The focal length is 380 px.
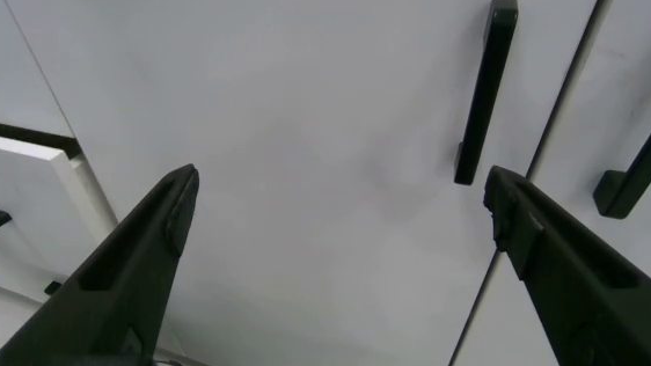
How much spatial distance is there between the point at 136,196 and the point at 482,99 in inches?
12.08

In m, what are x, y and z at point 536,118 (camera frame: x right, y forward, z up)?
(0.108, 0.196, 0.033)

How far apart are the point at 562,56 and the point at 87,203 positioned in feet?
1.397

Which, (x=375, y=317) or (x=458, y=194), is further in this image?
(x=375, y=317)

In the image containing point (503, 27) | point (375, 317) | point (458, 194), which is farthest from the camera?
point (375, 317)

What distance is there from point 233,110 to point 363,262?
0.497 feet

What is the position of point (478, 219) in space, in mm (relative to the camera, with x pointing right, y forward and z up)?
(97, 243, -23)

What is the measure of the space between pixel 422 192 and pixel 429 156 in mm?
27

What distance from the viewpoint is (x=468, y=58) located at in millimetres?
188

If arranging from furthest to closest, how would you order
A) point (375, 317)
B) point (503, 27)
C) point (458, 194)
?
point (375, 317) → point (458, 194) → point (503, 27)

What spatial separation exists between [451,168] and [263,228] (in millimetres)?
161

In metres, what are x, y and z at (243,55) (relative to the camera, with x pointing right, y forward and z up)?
(-0.048, 0.224, 0.076)

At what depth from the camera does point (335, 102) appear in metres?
0.225

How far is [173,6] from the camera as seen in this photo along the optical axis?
22.0cm

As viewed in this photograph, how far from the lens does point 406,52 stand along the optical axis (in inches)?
7.72

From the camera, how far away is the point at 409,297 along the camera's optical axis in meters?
0.308

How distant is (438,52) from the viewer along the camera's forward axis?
192 millimetres

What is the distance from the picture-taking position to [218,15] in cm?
21.3

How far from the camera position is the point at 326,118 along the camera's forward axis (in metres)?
0.234

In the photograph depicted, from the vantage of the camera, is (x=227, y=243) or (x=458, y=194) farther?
(x=227, y=243)

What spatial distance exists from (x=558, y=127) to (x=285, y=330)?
0.324 m

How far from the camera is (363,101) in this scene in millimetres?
219

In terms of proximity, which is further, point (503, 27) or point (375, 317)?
point (375, 317)
